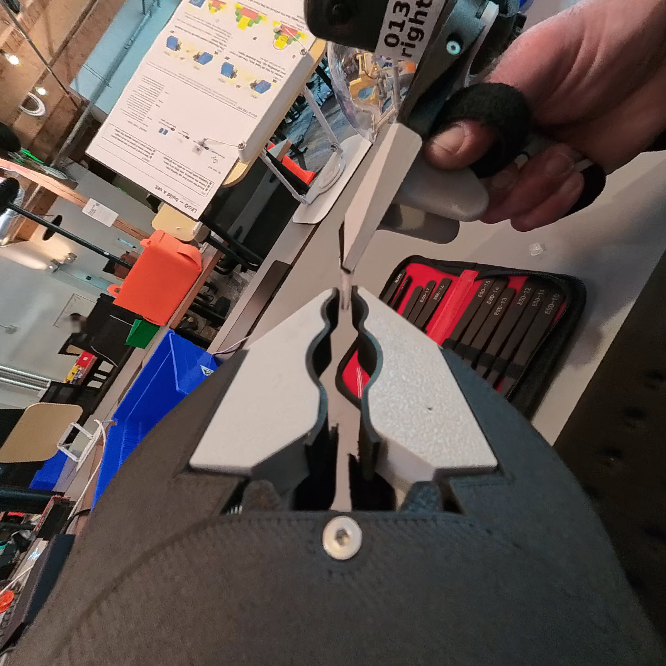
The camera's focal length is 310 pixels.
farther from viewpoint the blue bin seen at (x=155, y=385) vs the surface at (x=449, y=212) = The blue bin seen at (x=155, y=385).
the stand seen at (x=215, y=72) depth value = 0.55 metres.
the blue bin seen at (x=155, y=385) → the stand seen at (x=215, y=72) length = 0.61 metres.
